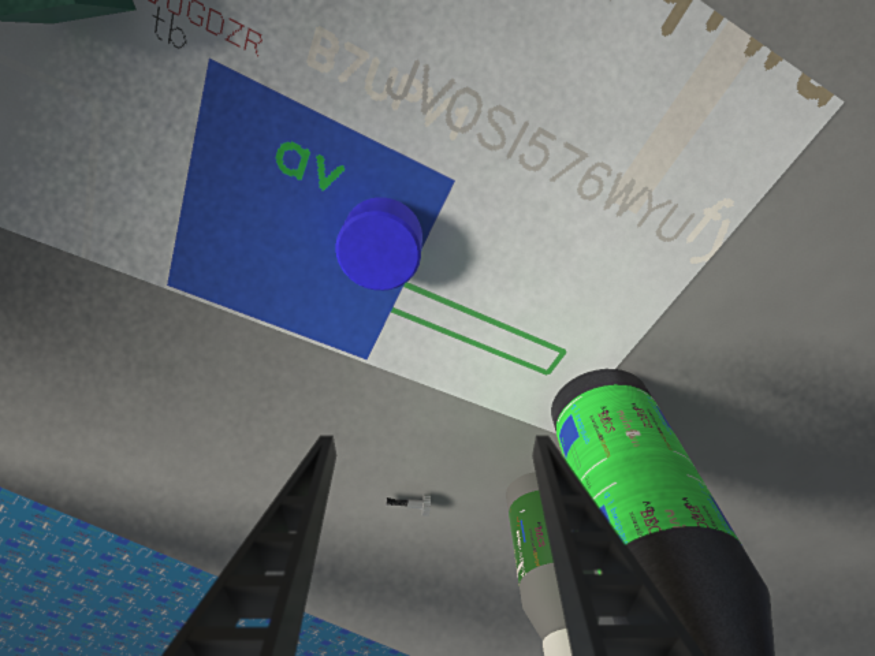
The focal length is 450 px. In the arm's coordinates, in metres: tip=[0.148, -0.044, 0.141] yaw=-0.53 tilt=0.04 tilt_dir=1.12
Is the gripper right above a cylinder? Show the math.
Cylinder: at (380, 243)
Spot straight below the gripper: (436, 266)
Offset right in the image ≈ -0.024 m
Offset up in the image ≈ 0.022 m
Image right, in the arm's axes = (cos(yaw), sin(yaw)) = (cos(-0.53), sin(-0.53)) = (0.863, -0.506)
Image up, in the arm's axes = (-sin(yaw), cos(yaw)) = (0.506, 0.863)
Move = offset right × image right + offset up × image up = -0.024 × (0.863, -0.506) + 0.022 × (0.506, 0.863) = (-0.010, 0.031) m
Target = tip + move = (0.148, -0.044) + (-0.010, 0.031) = (0.138, -0.013) m
Length of the move = √((-0.010)² + 0.031²) = 0.033 m
Lined up (within 0.02 m)? 0.033 ≥ 0.02, so no
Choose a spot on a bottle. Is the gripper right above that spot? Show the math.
Bottle: at (663, 511)
Spot straight below the gripper: (436, 266)
Offset right in the image ≈ 0.093 m
Offset up in the image ≈ -0.064 m
Image right, in the arm's axes = (cos(yaw), sin(yaw)) = (cos(-0.53), sin(-0.53)) = (0.863, -0.506)
Image up, in the arm's axes = (-sin(yaw), cos(yaw)) = (0.506, 0.863)
Move = offset right × image right + offset up × image up = 0.093 × (0.863, -0.506) + (-0.064) × (0.506, 0.863) = (0.048, -0.102) m
Target = tip + move = (0.148, -0.044) + (0.048, -0.102) = (0.196, -0.146) m
Length of the move = √(0.048² + (-0.102)²) = 0.113 m
Lined up (within 0.02 m)? 0.113 ≥ 0.02, so no
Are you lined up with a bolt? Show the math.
Bolt: at (412, 503)
Spot straight below the gripper: (436, 266)
Offset right in the image ≈ -0.015 m
Offset up in the image ≈ -0.174 m
Image right, in the arm's axes = (cos(yaw), sin(yaw)) = (cos(-0.53), sin(-0.53)) = (0.863, -0.506)
Image up, in the arm's axes = (-sin(yaw), cos(yaw)) = (0.506, 0.863)
Move = offset right × image right + offset up × image up = -0.015 × (0.863, -0.506) + (-0.174) × (0.506, 0.863) = (-0.101, -0.143) m
Target = tip + move = (0.148, -0.044) + (-0.101, -0.143) = (0.047, -0.187) m
Length of the move = √((-0.101)² + (-0.143)²) = 0.175 m
Lined up (within 0.02 m)? 0.175 ≥ 0.02, so no
